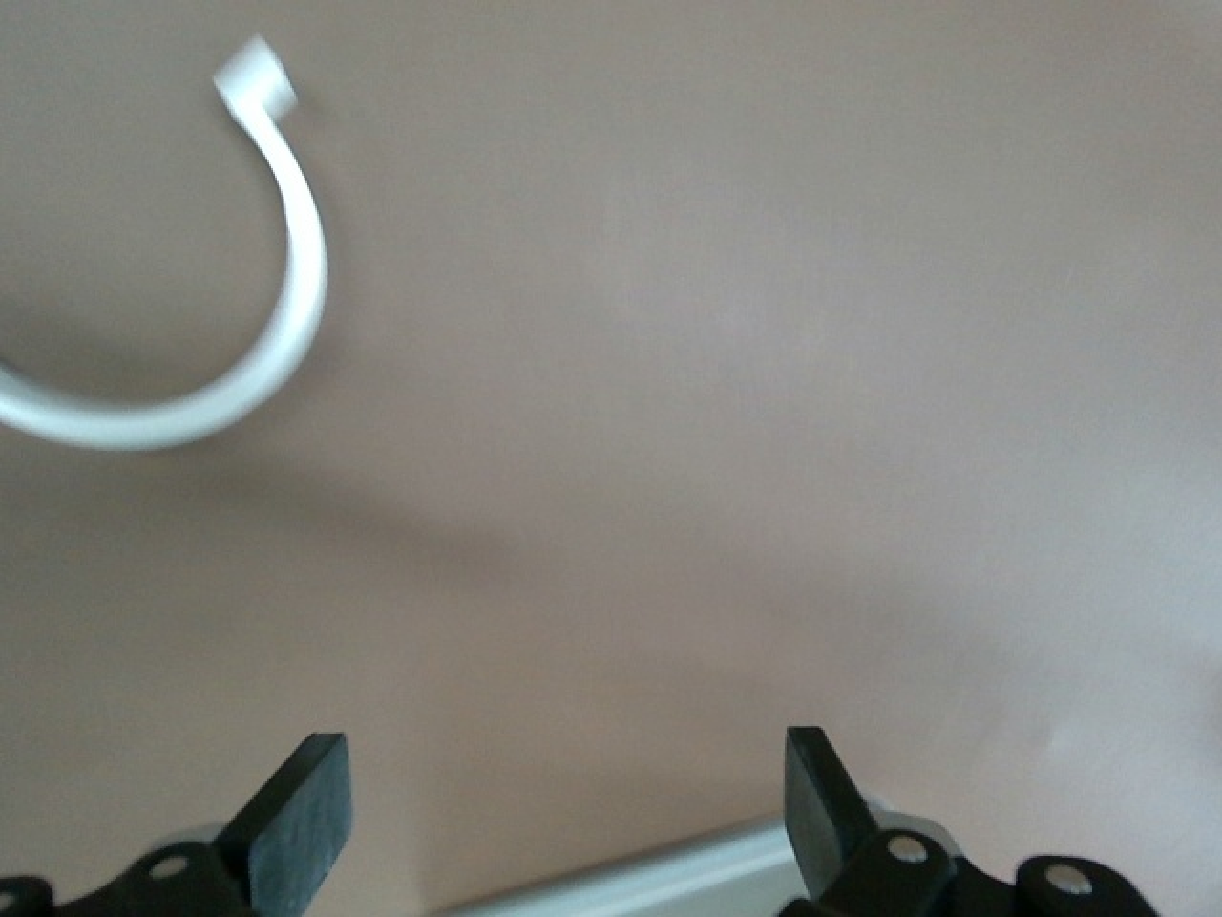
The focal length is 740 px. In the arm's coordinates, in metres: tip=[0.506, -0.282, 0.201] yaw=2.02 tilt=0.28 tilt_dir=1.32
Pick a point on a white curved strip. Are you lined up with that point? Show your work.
White curved strip: at (252, 85)
Going straight down, the gripper lands at: (501, 483)
Offset right in the picture ≈ -0.087 m
Offset up in the picture ≈ 0.174 m
Picture right, in the arm's axes = (cos(yaw), sin(yaw)) = (cos(2.02), sin(2.02)) = (-0.434, 0.901)
Picture up, in the arm's axes = (-sin(yaw), cos(yaw)) = (-0.901, -0.434)
Move = offset right × picture right + offset up × picture up = -0.087 × (-0.434, 0.901) + 0.174 × (-0.901, -0.434) = (-0.119, -0.154) m
Goal = tip + move = (0.506, -0.282) + (-0.119, -0.154) = (0.387, -0.436) m
Length of the move = √((-0.119)² + (-0.154)²) = 0.195 m
Lined up (within 0.02 m)? 0.195 ≥ 0.02, so no
